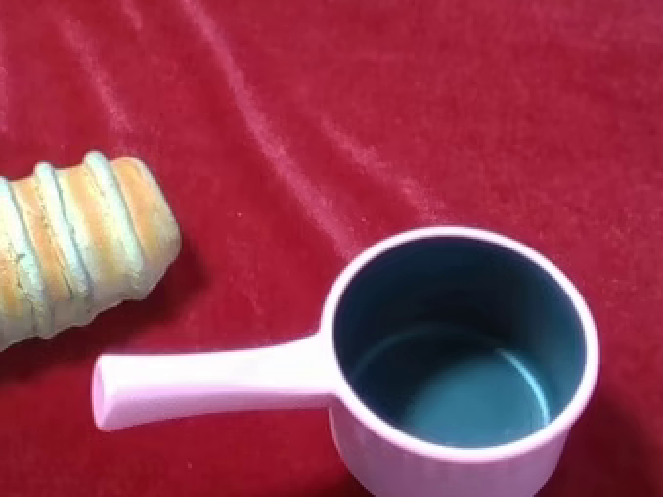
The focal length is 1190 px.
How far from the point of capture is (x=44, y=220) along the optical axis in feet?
1.41

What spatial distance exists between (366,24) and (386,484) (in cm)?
23.9

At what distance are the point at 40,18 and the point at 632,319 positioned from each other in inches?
11.58

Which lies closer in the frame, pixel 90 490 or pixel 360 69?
pixel 90 490

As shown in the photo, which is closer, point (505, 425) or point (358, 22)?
point (505, 425)

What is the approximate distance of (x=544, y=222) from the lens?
1.581 ft

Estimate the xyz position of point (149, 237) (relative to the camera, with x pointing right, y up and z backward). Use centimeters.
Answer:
(-6.7, 0.4, -43.6)

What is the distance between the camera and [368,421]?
1.192ft

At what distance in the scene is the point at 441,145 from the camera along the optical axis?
505 mm

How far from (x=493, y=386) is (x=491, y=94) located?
14.9 centimetres

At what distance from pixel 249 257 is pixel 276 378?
105 millimetres

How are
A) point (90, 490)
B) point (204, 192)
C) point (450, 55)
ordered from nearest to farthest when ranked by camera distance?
point (90, 490) < point (204, 192) < point (450, 55)

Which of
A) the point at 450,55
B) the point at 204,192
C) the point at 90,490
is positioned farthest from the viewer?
the point at 450,55

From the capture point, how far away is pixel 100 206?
0.43m

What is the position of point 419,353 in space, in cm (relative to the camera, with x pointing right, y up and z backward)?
(3.2, -3.8, -43.9)

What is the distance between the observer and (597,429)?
1.403 ft

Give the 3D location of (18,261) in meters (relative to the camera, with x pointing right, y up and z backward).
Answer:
(-0.110, -0.004, -0.419)

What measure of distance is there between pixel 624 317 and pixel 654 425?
0.04 meters

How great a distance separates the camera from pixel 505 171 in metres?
0.50

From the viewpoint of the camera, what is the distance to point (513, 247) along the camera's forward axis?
40.2 centimetres

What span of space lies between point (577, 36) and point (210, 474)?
0.888 feet

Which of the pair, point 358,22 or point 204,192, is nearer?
point 204,192

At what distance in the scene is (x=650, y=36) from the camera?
550 mm
